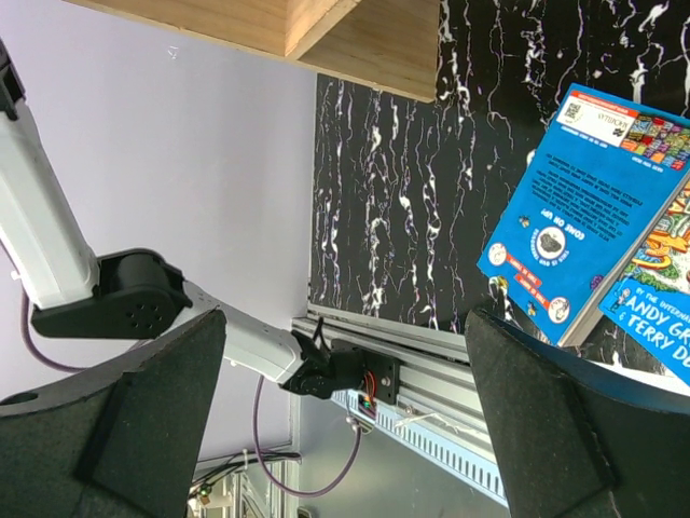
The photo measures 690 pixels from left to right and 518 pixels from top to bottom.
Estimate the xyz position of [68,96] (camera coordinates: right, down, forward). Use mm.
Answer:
(-499, -297, 742)

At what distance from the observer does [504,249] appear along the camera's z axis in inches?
17.02

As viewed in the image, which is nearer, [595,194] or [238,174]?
[595,194]

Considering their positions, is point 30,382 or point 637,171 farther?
point 30,382

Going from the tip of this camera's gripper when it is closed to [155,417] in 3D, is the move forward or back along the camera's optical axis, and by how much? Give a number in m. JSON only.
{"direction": "back", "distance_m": 0.053}

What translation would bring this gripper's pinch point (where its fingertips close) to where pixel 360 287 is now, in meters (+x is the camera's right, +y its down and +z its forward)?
(0.021, 0.021, 0.568)

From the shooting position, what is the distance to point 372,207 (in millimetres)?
690

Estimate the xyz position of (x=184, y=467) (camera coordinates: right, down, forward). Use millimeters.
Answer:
(-44, 55, 112)

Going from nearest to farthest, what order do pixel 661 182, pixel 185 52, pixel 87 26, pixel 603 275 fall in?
pixel 661 182 → pixel 603 275 → pixel 87 26 → pixel 185 52

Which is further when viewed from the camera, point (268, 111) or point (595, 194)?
point (268, 111)

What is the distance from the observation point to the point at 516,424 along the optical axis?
105mm

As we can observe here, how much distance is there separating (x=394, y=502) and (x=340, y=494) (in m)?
0.18

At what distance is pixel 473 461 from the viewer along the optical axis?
48.3cm

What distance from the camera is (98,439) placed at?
74 mm

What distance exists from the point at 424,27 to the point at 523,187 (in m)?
0.28

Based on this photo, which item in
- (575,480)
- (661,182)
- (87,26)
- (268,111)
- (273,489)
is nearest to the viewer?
(575,480)

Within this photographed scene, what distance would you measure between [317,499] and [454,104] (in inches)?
29.94

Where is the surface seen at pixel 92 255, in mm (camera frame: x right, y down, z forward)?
(-257, -9, 418)

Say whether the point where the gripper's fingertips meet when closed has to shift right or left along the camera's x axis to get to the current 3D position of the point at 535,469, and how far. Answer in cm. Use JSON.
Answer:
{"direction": "right", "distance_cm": 4.4}

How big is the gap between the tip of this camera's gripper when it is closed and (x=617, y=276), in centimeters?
28.5

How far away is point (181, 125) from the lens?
2.739 ft

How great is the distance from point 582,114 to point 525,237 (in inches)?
4.64

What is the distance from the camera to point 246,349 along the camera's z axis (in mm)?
540

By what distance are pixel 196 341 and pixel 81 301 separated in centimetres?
35.1

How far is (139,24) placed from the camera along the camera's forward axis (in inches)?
31.20

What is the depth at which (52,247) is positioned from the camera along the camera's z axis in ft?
1.23

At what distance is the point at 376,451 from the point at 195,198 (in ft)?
1.93
